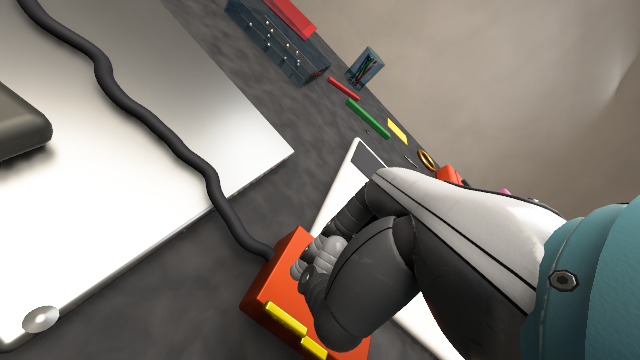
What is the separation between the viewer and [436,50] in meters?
1.835

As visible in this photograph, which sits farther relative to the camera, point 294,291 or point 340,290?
point 294,291

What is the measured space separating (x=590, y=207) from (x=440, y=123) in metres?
1.558

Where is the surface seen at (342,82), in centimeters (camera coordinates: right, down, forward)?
(9.0, -39.1, 92.7)

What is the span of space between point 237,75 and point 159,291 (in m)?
0.419

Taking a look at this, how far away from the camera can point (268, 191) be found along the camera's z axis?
1.198 ft

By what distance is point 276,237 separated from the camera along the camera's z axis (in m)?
0.329

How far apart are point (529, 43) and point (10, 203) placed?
2.487m

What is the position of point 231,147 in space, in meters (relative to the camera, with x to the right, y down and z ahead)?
(-0.127, -0.047, 0.331)

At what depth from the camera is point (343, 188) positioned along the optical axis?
0.469 meters

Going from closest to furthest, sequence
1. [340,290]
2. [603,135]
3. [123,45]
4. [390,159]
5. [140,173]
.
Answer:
1. [340,290]
2. [140,173]
3. [123,45]
4. [390,159]
5. [603,135]

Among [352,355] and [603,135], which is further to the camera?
[603,135]

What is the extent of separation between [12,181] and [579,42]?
8.610ft

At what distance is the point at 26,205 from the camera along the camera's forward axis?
177mm

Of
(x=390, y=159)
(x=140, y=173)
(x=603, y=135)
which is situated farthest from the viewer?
(x=603, y=135)

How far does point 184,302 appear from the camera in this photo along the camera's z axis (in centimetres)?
22.1

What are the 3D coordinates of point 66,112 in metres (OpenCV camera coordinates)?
(-0.247, -0.066, 0.225)

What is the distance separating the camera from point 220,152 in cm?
31.4

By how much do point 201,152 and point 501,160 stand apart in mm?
2572

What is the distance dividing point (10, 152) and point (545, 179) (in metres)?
2.969

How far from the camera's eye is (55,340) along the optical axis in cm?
16.3

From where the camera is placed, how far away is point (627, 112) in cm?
169.0

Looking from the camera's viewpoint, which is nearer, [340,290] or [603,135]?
[340,290]
